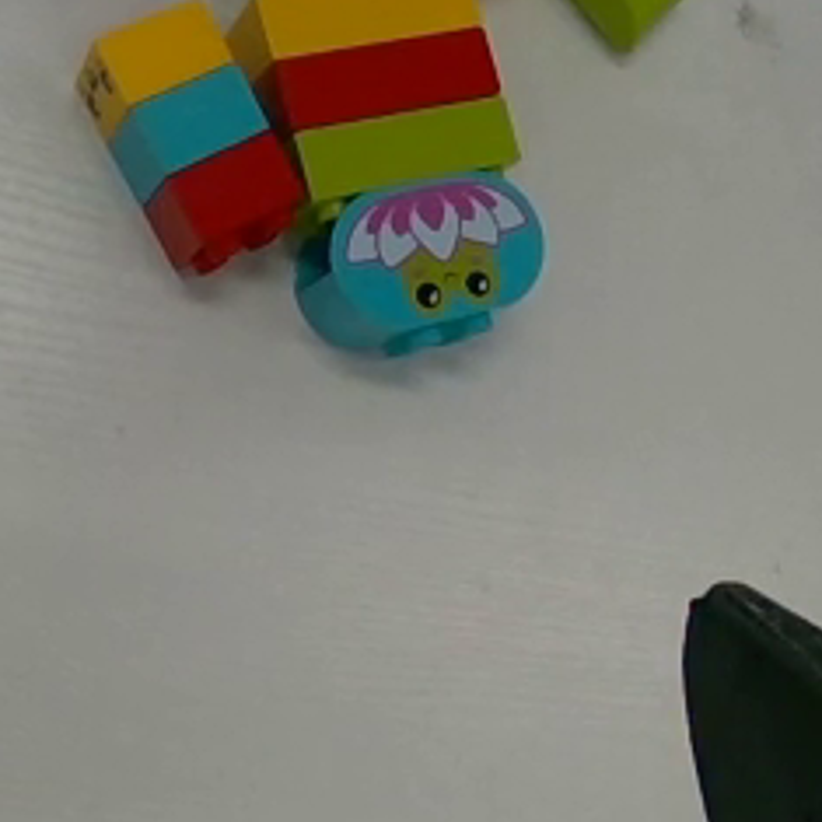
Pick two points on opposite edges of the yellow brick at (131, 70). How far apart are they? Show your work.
Real size ≈ 3.9 cm
Endpoints: (84, 101), (211, 20)
Apparent size = √((211 - 84)² + (101 - 20)²) = 151 px
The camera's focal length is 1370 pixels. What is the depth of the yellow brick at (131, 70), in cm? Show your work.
Distance = focal length × real size / apparent size = 1370 × 3.9 / 151 = 35.4 cm
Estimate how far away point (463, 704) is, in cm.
38.0
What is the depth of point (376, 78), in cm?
35.5
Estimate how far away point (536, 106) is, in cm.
41.1
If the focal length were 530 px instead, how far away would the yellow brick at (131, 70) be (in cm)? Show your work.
Distance = focal length × real size / apparent size = 530 × 3.9 / 151 = 13.7 cm
